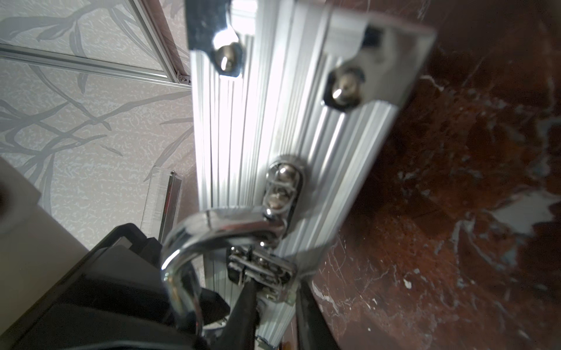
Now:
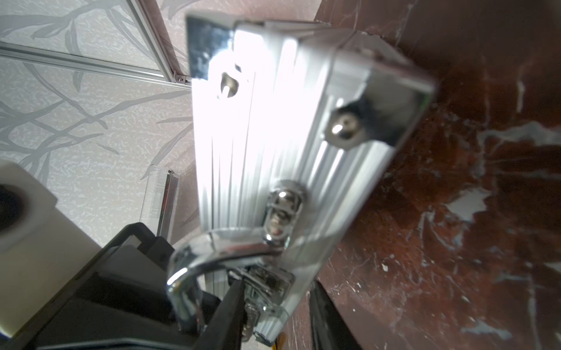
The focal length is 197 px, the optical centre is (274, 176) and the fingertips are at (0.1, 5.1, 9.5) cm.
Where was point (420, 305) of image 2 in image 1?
[457, 335]
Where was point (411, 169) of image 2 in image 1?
[440, 169]
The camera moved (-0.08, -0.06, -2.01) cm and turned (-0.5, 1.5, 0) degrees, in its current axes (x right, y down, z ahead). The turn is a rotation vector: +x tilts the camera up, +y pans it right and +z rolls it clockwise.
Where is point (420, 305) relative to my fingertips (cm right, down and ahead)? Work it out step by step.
In image 1: (457, 335)
Lens distortion: small
With the camera's turn undone = (457, 335) rotated by (0.5, -1.5, 0) degrees = (446, 329)
Disparity in x = 446 - 420 = 26 px
Pixels from centre = 446 - 274 = 172 px
Depth = (focal length * move right - pixels from centre * move ahead) / disparity = (197 * (-0.08) - 172 * (-2.01)) / 26 = (-15.76 - (-345.72)) / 26 = 329.96 / 26 = 12.7 cm
Right of the camera: about 9.5 cm
Down from the camera: about 7.8 cm
Offset = (right, down, depth) - fingertips = (9.5, 7.8, 12.7) - (0.1, 5.1, 9.5) = (9.4, 2.7, 3.2) cm
Would closing now pinch that exact spot? no
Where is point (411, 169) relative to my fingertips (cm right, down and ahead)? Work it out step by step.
In image 1: (440, 169)
Lens distortion: small
With the camera's turn undone = (440, 169) rotated by (0.5, -1.5, 0) degrees = (431, 167)
Disparity in x = 431 - 411 = 20 px
Pixels from centre = 431 - 274 = 157 px
Depth = (focal length * move right - pixels from centre * move ahead) / disparity = (197 * (-0.08) - 157 * (-2.01)) / 20 = (-15.76 - (-315.57)) / 20 = 299.81 / 20 = 15.0 cm
Right of the camera = (x - centre x) * depth / focal length = (411 - 274) * 15.0 / 197 = 10.4 cm
Down from the camera = (y - centre y) * depth / focal length = (169 - 176) * 15.0 / 197 = -0.5 cm
Offset = (right, down, depth) - fingertips = (10.4, -0.5, 15.0) - (0.1, 5.1, 9.5) = (10.3, -5.6, 5.5) cm
Would closing now pinch that exact spot? no
